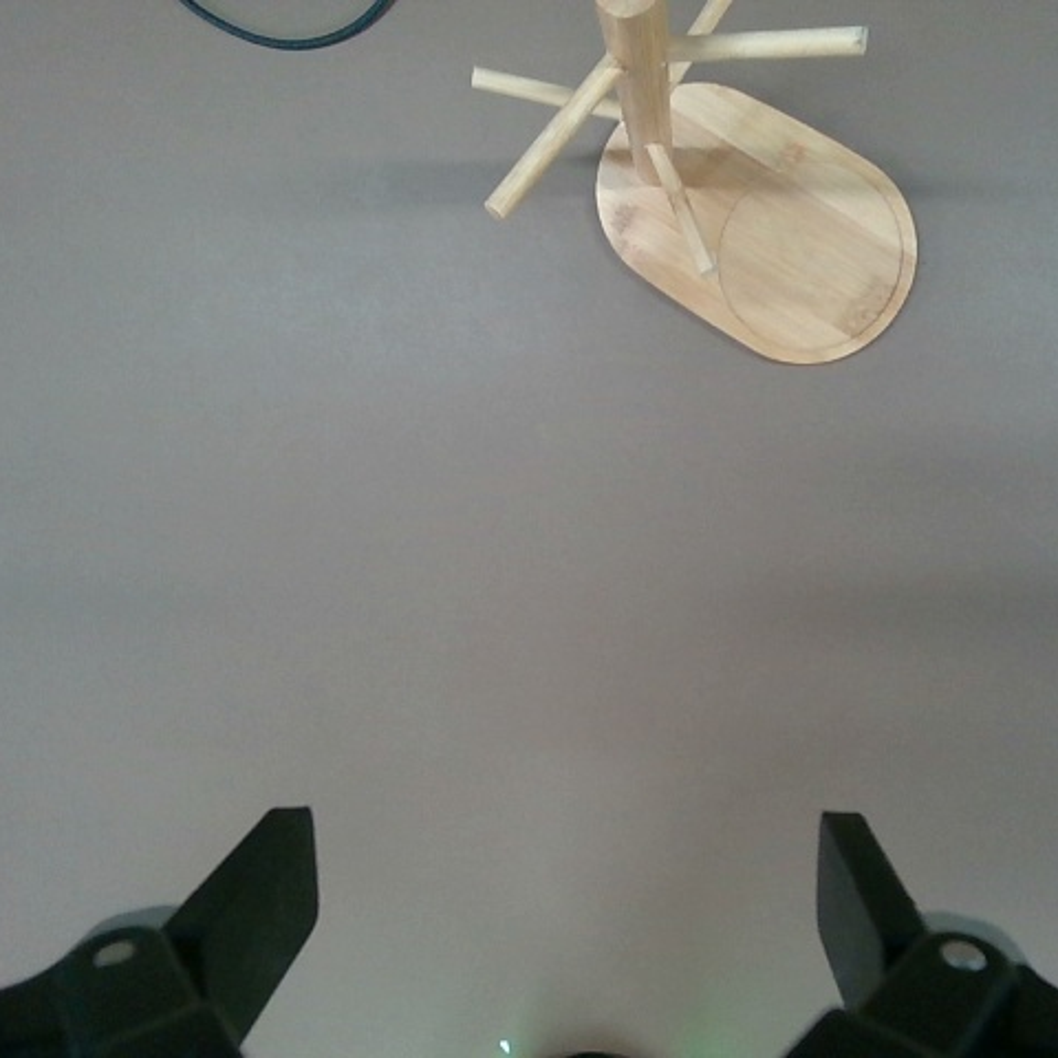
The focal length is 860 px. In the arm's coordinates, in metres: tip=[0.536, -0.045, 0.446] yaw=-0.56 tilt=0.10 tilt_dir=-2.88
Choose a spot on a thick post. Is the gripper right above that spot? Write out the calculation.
Thick post: at (644, 98)
Going straight down, the gripper lands at: (649, 524)
Offset right in the image ≈ 0.009 m
Offset up in the image ≈ 0.216 m
Image right, in the arm's axes = (cos(yaw), sin(yaw)) = (cos(-0.56), sin(-0.56)) = (0.847, -0.531)
Image up, in the arm's axes = (-sin(yaw), cos(yaw)) = (0.531, 0.847)
Move = offset right × image right + offset up × image up = 0.009 × (0.847, -0.531) + 0.216 × (0.531, 0.847) = (0.122, 0.178) m
Goal = tip + move = (0.536, -0.045) + (0.122, 0.178) = (0.658, 0.133) m
Length of the move = √(0.122² + 0.178²) = 0.216 m
Lined up (within 0.02 m)? 0.216 ≥ 0.02, so no
